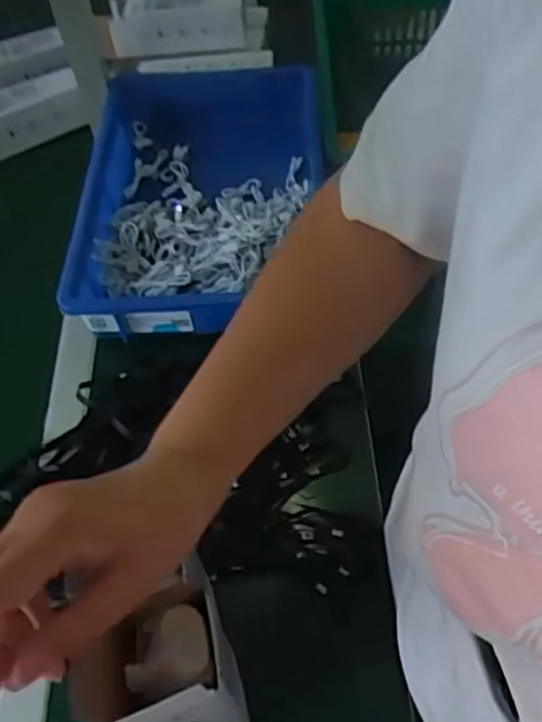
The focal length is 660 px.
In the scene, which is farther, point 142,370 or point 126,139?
point 126,139

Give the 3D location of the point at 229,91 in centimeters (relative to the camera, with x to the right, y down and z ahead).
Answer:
(-5.8, -38.2, 93.6)

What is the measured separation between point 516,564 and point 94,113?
3.118ft

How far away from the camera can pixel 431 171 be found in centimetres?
31.8

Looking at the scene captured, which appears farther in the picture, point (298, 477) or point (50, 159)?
point (50, 159)

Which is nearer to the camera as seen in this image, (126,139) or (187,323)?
(187,323)

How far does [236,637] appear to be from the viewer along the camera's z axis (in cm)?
56.0

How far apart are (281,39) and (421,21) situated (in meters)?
0.30

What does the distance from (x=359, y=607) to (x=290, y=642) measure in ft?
0.21

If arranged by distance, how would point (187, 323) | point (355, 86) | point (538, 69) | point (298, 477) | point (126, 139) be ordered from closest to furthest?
point (538, 69) → point (298, 477) → point (187, 323) → point (126, 139) → point (355, 86)

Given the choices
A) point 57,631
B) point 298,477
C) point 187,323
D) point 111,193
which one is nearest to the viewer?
point 57,631

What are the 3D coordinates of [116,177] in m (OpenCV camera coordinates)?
(-0.202, -0.239, 0.868)

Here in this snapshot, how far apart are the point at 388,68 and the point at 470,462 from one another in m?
1.11

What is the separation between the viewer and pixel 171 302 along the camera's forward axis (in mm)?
693

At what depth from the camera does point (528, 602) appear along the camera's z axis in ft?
0.72

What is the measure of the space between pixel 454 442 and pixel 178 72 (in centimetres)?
86.8

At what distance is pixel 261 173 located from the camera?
1033mm

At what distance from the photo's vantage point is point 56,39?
3.372 feet

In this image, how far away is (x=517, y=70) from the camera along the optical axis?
0.686ft

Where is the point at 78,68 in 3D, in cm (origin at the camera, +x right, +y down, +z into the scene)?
(-27.3, -41.6, 94.7)

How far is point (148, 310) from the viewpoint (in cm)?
70.0

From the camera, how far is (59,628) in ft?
0.94

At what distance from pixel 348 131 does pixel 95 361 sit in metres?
0.74
